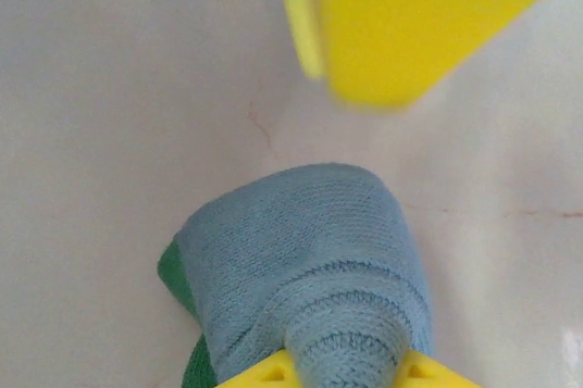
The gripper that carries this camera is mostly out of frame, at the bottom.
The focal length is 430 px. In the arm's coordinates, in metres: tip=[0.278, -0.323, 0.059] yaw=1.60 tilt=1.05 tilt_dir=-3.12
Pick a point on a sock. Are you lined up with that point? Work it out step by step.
Sock: pixel (304, 265)
Going straight down, the gripper lands at: (349, 380)
Gap right in the image ~ -0.009 m
Gap up in the image ~ 0.021 m
Image right, in the arm's axes = (cos(yaw), sin(yaw)) = (cos(1.60), sin(1.60)) = (-0.029, 1.000)
Image up, in the arm's axes = (-sin(yaw), cos(yaw)) = (-1.000, -0.029)
Move = gap right * image right + gap up * image up = -0.009 * (-0.029, 1.000) + 0.021 * (-1.000, -0.029) = (-0.021, -0.010) m
Target = tip + move = (0.278, -0.323) + (-0.021, -0.010) = (0.257, -0.333) m
Distance to move = sqrt((-0.021)**2 + (-0.010)**2) = 0.023 m
Lined up (within 0.02 m)? 0.023 >= 0.02, so no
